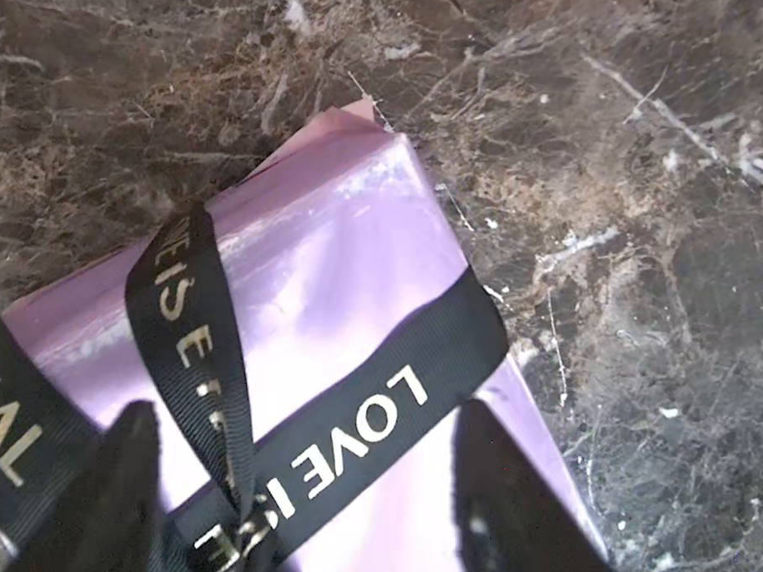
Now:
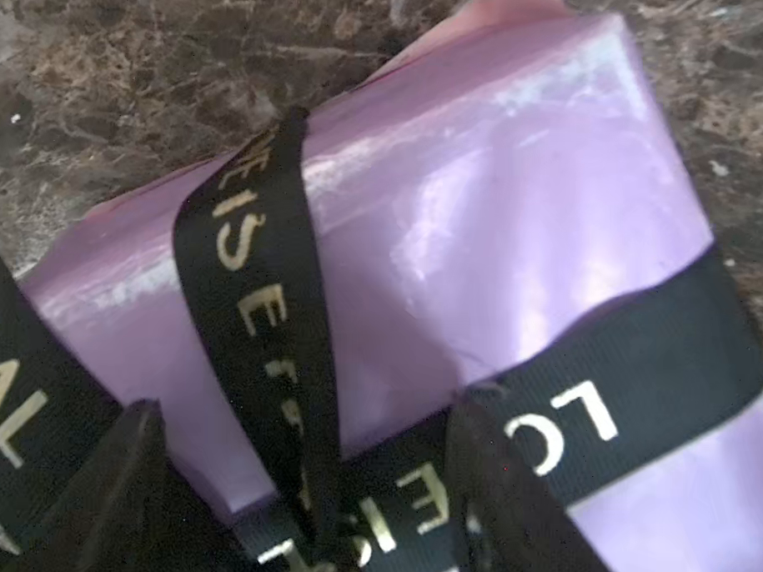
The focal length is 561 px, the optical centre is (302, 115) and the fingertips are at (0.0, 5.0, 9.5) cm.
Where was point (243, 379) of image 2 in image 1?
[181, 399]
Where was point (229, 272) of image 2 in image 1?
[169, 322]
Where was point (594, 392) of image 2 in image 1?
[411, 372]
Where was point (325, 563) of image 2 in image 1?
[248, 523]
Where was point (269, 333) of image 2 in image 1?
[199, 363]
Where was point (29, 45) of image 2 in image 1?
out of view
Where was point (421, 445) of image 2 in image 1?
[306, 432]
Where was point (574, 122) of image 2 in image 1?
[384, 200]
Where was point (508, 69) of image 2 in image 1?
[343, 168]
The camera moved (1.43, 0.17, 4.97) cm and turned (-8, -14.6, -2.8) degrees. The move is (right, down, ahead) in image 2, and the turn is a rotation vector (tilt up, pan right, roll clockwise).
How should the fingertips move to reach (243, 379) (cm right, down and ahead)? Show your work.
Match in image 1: (181, 399)
Lens distortion: small, but non-square pixels can throw off triangulation
Depth by eye ~ 9.4 cm
Right of the camera ~ -1.0 cm
Down from the camera ~ 4.1 cm
From the fingertips = (right, down, depth) - fingertips = (-1.0, 4.1, 9.4) - (0.0, 5.0, 9.5) = (-1.0, -0.9, -0.1) cm
If I closed now, would that point be between the fingertips? yes
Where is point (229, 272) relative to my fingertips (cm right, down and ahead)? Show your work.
Match in image 1: (169, 322)
Lens distortion: small
Without the rotation = (169, 322) rotated by (8, 14.6, 2.8) degrees = (309, 229)
Shift in x = 309 - 229 = 80 px
Pixels from centre = 309 - 302 = 7 px
Depth = (focal length * move right - pixels from centre * move ahead) / shift = (561 * 1.43 - 7 * 4.97) / 80 = (802.23 - 34.79) / 80 = 767.44 / 80 = 9.6 cm
Right of the camera ~ -1.2 cm
Down from the camera ~ 2.5 cm
From the fingertips = (right, down, depth) - fingertips = (-1.2, 2.5, 9.6) - (0.0, 5.0, 9.5) = (-1.2, -2.5, 0.1) cm
If I closed now, would that point be between the fingertips? no
